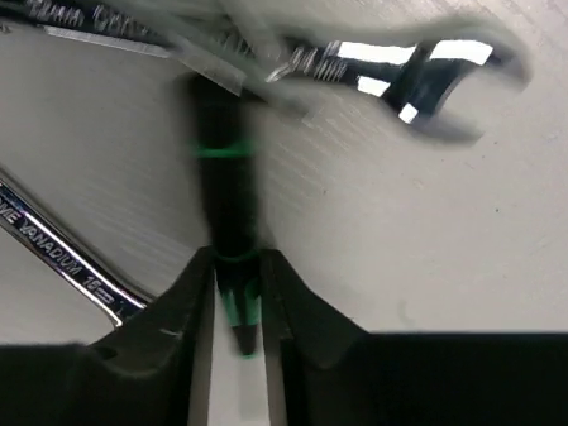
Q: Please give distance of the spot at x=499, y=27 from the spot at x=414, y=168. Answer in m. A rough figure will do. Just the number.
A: 0.04
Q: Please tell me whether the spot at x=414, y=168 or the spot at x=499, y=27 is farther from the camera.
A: spot at x=414, y=168
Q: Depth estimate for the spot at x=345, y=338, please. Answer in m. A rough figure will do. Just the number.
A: 0.08
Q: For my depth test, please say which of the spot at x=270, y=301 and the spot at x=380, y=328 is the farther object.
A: spot at x=380, y=328
